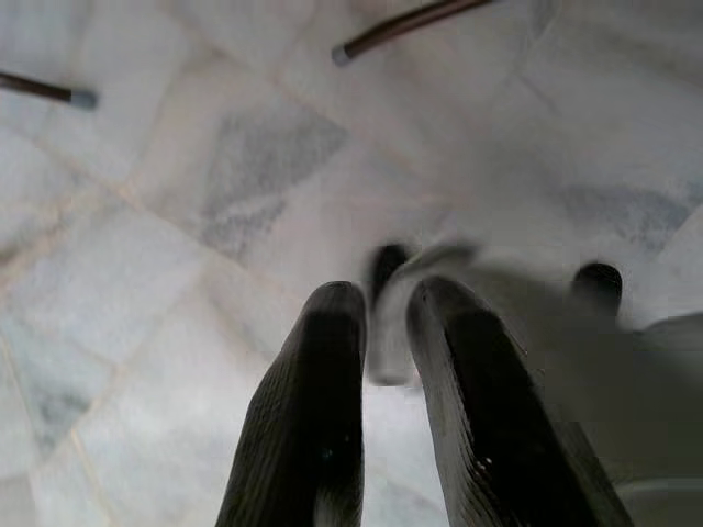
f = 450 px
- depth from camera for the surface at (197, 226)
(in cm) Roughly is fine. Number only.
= 65
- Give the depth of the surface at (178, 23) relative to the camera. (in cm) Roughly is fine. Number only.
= 63
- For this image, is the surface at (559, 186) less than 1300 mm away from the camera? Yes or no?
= yes
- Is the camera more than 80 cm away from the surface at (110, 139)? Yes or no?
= no
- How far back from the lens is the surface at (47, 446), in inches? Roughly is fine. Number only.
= 27
